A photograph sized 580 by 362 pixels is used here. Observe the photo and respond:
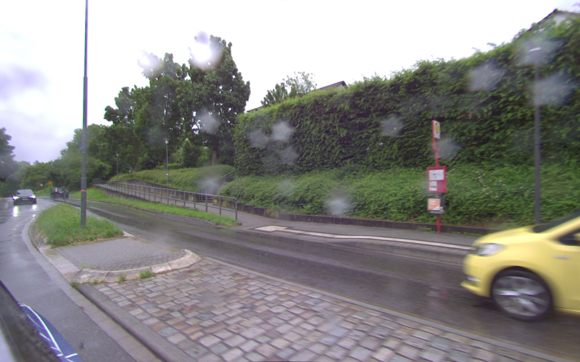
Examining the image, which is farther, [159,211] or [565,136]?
[159,211]

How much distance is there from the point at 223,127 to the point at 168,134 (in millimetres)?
9848

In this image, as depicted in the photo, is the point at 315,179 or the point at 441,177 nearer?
the point at 441,177

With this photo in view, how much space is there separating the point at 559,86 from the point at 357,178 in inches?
273

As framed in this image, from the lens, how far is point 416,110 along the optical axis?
38.2 ft

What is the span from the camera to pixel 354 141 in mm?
13973

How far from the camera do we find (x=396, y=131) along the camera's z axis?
40.7 ft

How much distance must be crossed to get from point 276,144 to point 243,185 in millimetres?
2917

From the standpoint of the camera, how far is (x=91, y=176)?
5238 centimetres

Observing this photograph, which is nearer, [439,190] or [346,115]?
[439,190]

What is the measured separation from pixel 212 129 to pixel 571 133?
20268 mm

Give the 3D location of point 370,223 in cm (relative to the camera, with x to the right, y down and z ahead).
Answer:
(294, 149, 1047)

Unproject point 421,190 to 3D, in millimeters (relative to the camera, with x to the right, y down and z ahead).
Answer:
(4379, 336, 9719)

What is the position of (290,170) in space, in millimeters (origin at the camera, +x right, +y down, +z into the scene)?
(255, -506, 16610)

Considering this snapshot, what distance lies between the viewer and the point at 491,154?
1010 centimetres

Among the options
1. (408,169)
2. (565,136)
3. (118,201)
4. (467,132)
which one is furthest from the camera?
(118,201)

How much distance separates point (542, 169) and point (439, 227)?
3188 millimetres

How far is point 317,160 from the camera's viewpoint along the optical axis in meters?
15.2

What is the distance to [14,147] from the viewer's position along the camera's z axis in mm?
46393

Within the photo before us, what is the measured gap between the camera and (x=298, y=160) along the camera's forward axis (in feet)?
52.7

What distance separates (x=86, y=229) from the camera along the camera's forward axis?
8.55 meters

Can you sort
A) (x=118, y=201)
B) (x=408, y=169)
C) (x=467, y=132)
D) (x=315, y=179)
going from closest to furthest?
(x=467, y=132) → (x=408, y=169) → (x=315, y=179) → (x=118, y=201)

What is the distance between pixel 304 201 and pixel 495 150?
7.18m
